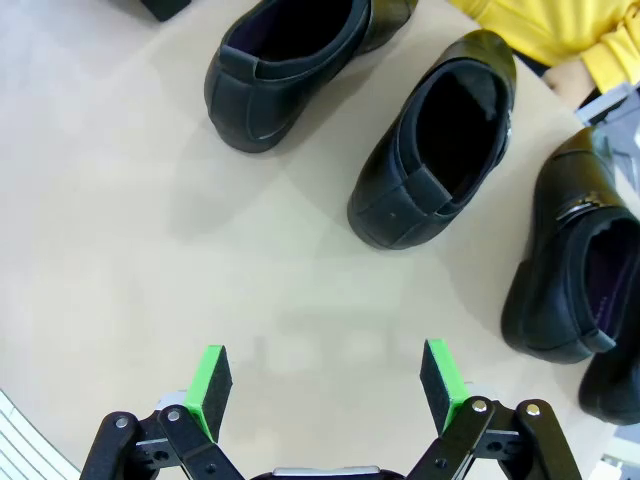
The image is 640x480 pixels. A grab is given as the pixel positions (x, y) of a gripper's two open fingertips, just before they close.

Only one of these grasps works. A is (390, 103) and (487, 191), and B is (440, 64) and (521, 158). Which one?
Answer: A

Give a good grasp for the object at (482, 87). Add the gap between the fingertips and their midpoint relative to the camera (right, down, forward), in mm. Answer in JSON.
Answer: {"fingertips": [[387, 101], [487, 195]], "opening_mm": 90, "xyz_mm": [78, -65, 222]}

